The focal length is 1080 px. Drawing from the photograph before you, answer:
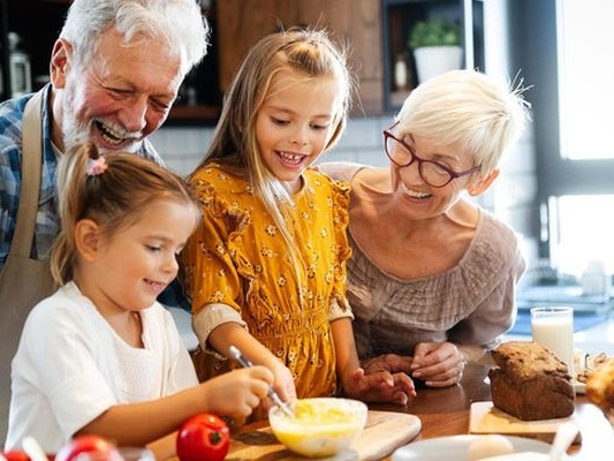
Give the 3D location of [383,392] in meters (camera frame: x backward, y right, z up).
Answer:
(-2.10, 0.15, -0.31)

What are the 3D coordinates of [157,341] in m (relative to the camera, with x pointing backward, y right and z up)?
(-1.91, -0.27, -0.20)

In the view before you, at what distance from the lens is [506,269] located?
2530mm

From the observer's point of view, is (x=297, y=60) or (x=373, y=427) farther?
(x=297, y=60)

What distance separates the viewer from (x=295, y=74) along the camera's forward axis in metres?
2.18

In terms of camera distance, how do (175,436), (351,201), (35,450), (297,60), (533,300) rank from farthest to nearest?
(533,300) → (351,201) → (297,60) → (175,436) → (35,450)

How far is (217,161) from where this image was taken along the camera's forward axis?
2.25m

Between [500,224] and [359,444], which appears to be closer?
[359,444]

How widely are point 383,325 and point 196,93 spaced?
8.24 ft

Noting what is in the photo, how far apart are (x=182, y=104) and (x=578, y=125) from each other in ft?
6.77

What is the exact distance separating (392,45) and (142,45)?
2835 mm

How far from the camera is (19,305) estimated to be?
194 centimetres

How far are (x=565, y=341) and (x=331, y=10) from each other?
2.53 metres

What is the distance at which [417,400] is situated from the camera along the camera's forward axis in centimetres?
214

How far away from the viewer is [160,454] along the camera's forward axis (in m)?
1.70

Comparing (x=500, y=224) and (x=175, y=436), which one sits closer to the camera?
(x=175, y=436)

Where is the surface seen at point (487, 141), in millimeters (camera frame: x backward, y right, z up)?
(-2380, 397, 196)

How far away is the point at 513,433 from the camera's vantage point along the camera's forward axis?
183 cm

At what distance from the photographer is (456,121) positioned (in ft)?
7.68

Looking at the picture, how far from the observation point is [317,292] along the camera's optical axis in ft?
7.44

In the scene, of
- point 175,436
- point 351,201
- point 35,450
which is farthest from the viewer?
point 351,201

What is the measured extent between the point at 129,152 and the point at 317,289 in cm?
51

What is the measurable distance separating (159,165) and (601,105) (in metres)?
3.85
